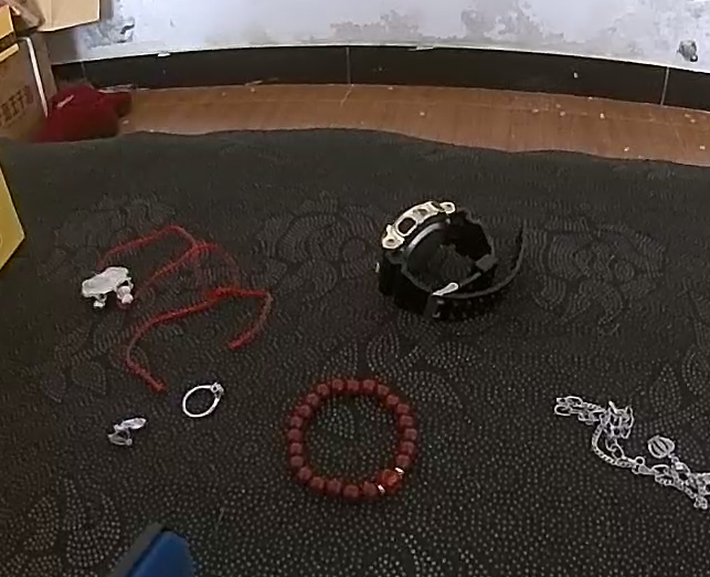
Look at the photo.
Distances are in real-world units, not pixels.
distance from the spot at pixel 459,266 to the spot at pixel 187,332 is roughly sixteen centimetres
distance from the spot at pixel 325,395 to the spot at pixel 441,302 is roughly eight centimetres
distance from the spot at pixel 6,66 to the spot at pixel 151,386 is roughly one hundred forty-three centimetres
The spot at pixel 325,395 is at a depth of thirty-two centimetres.
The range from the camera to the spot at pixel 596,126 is one hundred forty-six centimetres.
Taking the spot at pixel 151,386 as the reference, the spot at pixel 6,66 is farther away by one hundred seven centimetres.
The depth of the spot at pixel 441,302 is thirty-five centimetres.
